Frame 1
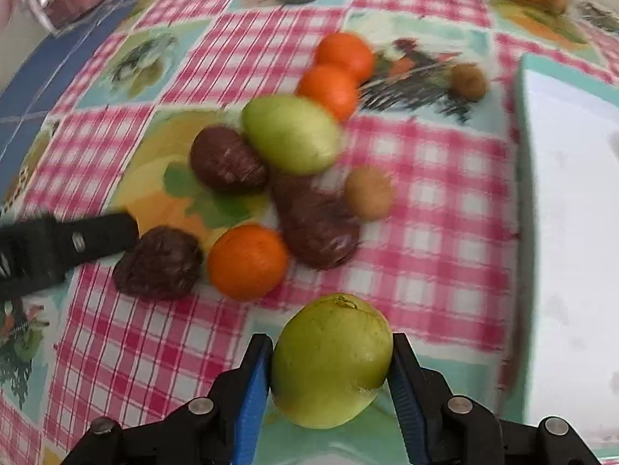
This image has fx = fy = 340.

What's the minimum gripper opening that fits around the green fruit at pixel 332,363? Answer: around 0.037 m
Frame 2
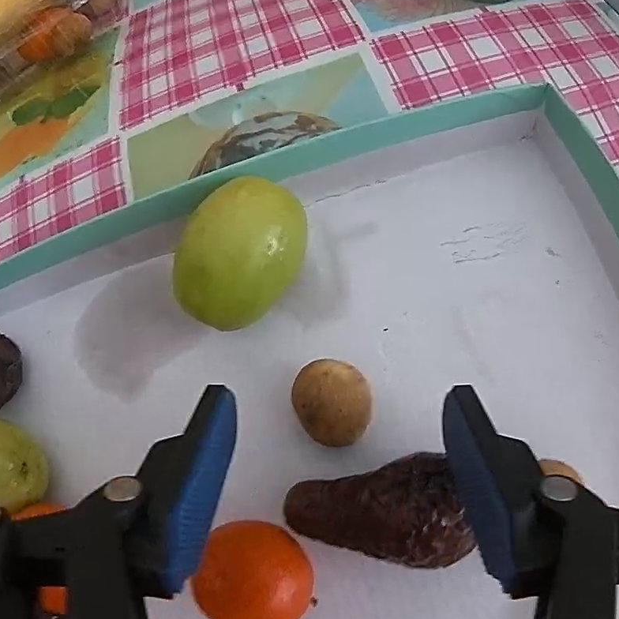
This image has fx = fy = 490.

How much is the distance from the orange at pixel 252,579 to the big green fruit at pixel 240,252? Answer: around 0.093 m
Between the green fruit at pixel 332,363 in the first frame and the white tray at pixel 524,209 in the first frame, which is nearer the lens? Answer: the green fruit
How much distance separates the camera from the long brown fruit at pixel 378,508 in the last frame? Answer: around 0.113 m
